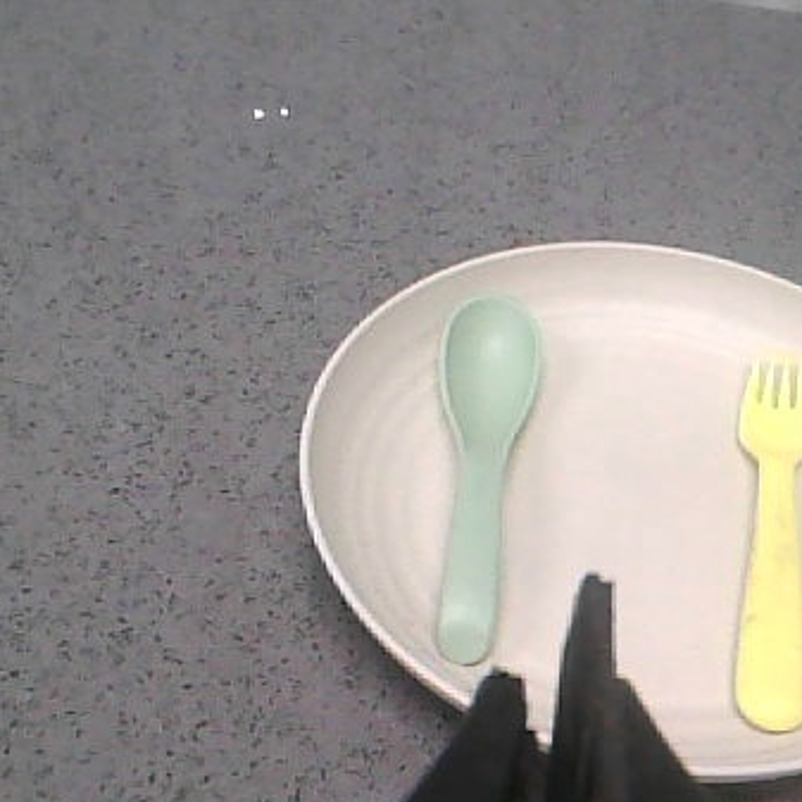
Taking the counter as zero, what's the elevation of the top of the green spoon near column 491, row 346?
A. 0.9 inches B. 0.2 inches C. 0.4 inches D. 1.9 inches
A

